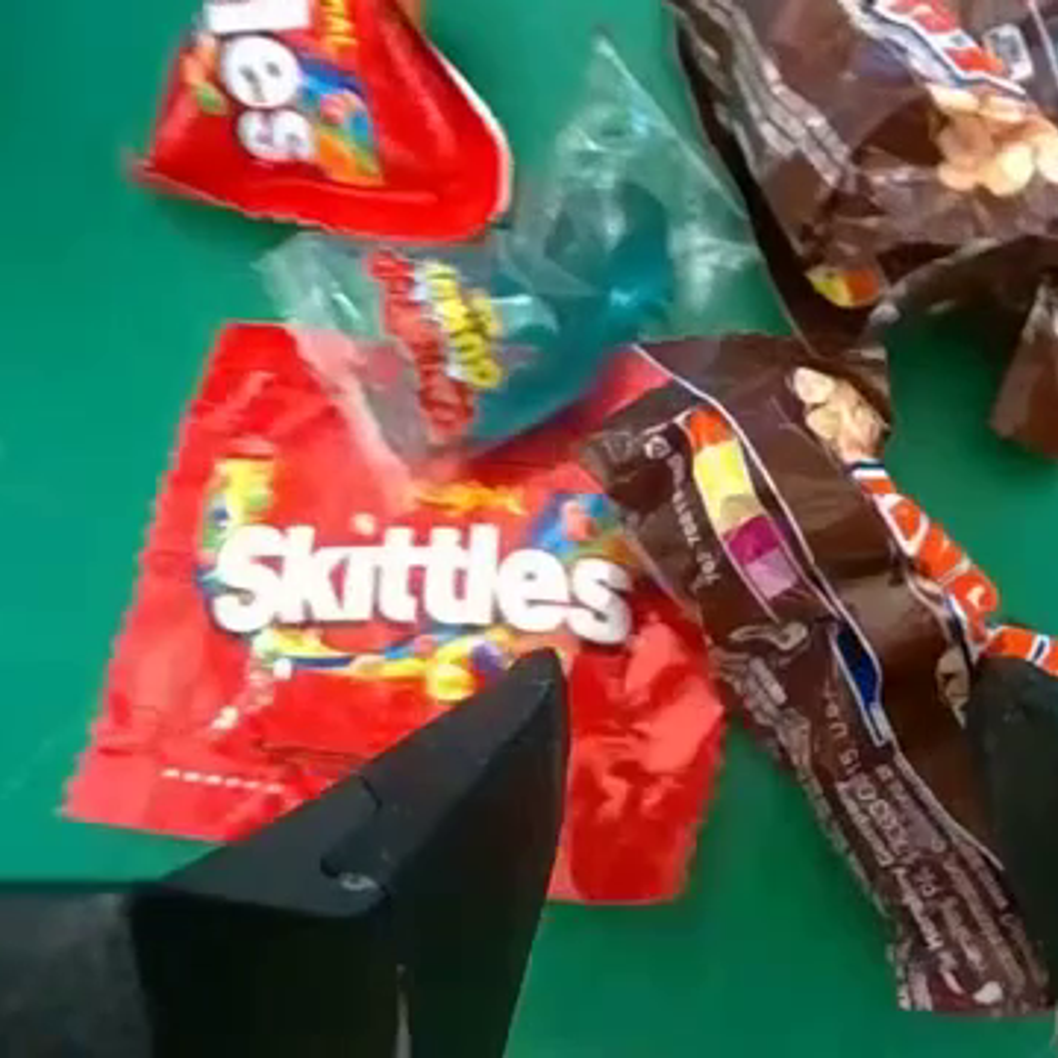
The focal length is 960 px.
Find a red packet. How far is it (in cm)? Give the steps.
Position in the image: (327, 130)
Opposite edges: (170, 79), (505, 142)
Size in pixels = sqrt((505 - 170)^2 + (142 - 79)^2) = 341 px
Physical size: about 5.2 cm
Distance = focal length * physical size / size in pixels = 960 * 5.2 / 341 = 14.6 cm
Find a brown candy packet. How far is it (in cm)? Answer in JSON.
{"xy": [974, 145], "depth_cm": 11.4}
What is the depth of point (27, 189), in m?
0.156
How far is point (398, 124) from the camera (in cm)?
14.1
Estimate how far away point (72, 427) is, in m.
0.145
